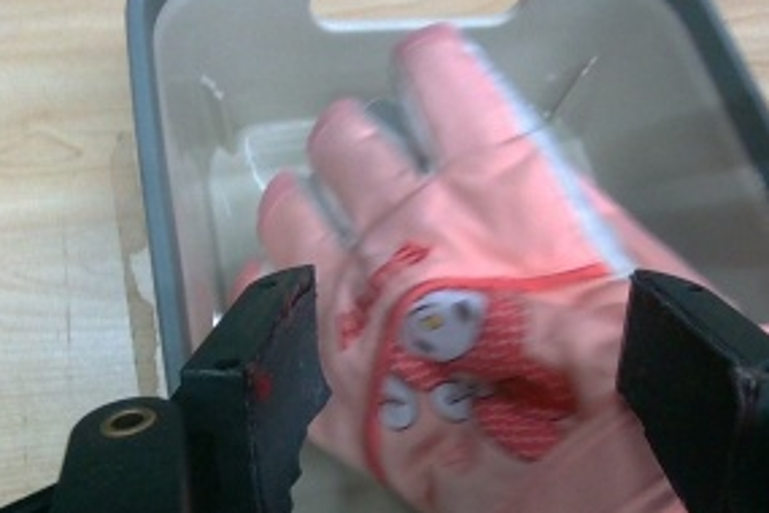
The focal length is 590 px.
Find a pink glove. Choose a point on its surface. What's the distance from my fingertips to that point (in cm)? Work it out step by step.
Where the fingertips would meet: pixel (468, 333), depth ≈ 11.4 cm
Pink glove: pixel (476, 255), depth ≈ 11.8 cm
Ahead = object depth - fingertip depth = 11.8 - 11.4 = 0.4 cm
Right of the fingertips ≈ 0.2 cm
Down from the fingertips ≈ -1.5 cm
Total distance = √(ahead² + right² + down²) = √(0.4² + 0.2² + (-1.5)²) = 1.6 cm
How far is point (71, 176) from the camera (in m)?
0.225
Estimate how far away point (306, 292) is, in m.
0.088
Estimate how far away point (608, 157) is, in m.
0.267
